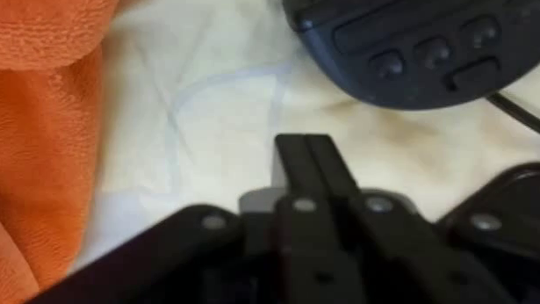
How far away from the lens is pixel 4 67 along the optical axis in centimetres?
21.6

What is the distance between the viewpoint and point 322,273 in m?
0.101

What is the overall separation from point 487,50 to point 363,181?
83 millimetres

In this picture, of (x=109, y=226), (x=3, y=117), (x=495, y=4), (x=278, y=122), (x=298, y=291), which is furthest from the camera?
(x=109, y=226)

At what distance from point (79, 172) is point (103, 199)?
0.032 m

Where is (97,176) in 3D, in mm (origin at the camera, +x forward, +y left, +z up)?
(285, 78, -11)

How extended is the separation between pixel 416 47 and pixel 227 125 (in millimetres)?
88

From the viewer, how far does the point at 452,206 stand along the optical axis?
285mm

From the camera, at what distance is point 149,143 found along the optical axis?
278 mm

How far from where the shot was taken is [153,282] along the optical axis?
10.2cm

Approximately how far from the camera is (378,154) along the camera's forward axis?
0.903 feet

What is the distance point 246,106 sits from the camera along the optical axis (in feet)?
0.881

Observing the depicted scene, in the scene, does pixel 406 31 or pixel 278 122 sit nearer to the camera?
pixel 406 31

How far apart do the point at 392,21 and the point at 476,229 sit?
0.109 m

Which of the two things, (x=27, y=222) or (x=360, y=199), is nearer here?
(x=360, y=199)

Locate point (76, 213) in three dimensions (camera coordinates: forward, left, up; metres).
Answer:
(0.281, 0.086, -0.027)

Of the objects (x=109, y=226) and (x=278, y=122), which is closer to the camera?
(x=278, y=122)

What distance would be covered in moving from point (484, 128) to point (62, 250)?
188 millimetres

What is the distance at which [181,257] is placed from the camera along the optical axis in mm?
109

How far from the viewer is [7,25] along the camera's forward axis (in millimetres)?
211

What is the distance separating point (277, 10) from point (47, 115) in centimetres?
9.8

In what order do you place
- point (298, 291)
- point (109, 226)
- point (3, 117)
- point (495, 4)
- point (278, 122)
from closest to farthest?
point (298, 291), point (495, 4), point (3, 117), point (278, 122), point (109, 226)

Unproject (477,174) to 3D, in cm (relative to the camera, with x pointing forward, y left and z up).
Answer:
(27.7, -8.3, -0.9)
